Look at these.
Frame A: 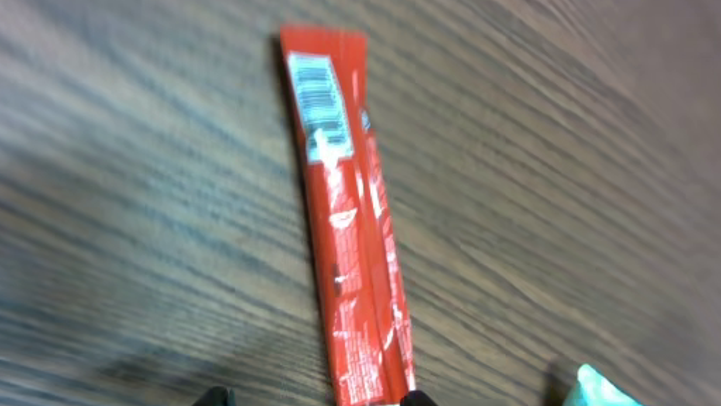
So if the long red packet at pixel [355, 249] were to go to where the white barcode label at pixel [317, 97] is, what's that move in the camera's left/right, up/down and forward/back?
12mm to the left; 46mm up; 7mm back.
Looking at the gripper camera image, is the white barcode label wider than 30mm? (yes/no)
No.
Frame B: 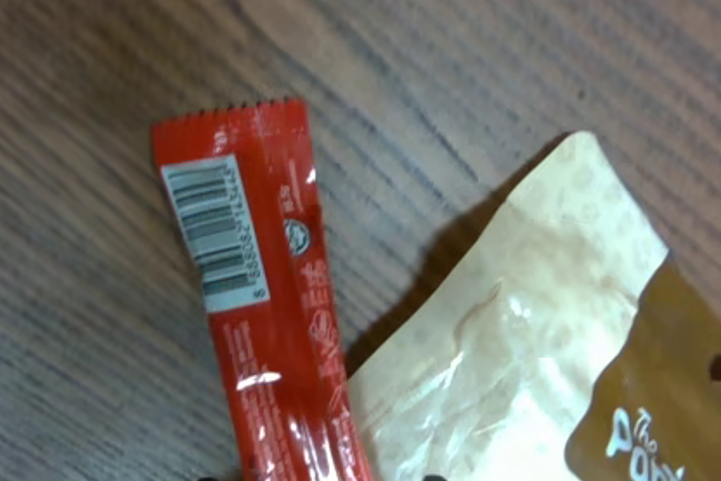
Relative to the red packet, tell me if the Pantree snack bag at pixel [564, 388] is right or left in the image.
Right.
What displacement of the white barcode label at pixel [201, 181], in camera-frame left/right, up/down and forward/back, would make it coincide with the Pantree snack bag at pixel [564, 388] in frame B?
87mm to the right; 46mm down; 31mm forward.
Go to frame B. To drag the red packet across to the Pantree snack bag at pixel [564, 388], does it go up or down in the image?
Down.
